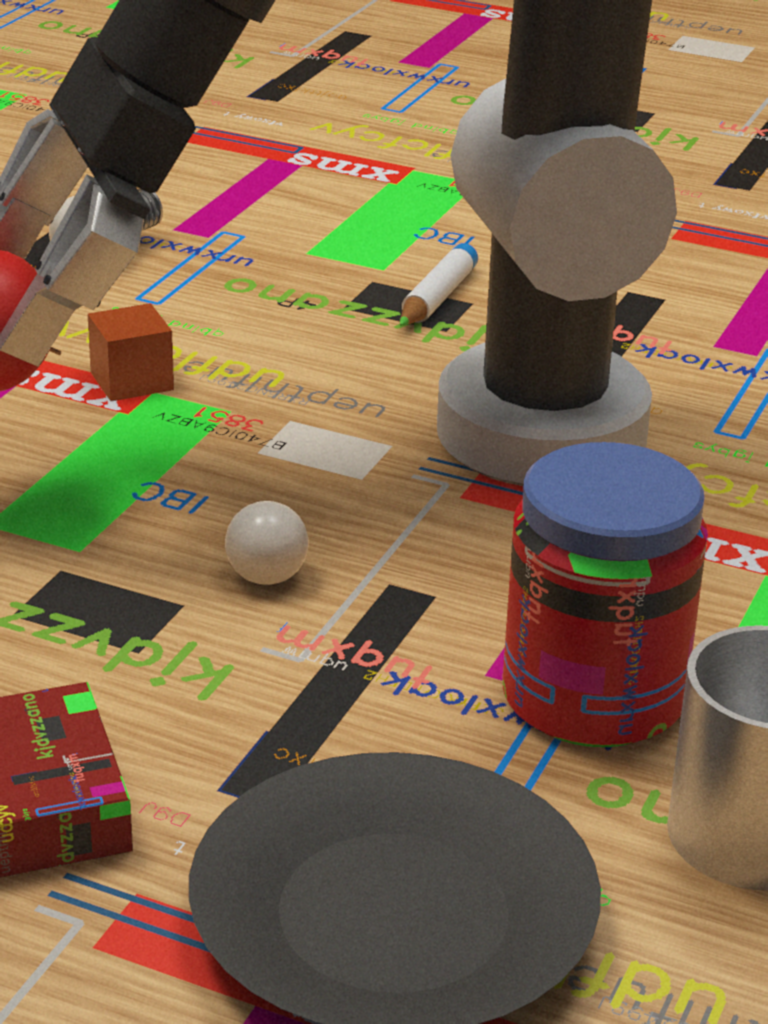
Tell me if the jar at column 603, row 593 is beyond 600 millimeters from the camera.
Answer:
yes
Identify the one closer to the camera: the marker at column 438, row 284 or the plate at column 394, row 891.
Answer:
The plate is nearer the lens.
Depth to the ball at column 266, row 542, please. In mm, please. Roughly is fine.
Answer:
959 millimeters or so.
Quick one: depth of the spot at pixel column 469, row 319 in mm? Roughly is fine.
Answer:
Close to 1234 millimeters.
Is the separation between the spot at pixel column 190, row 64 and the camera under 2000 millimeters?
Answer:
yes
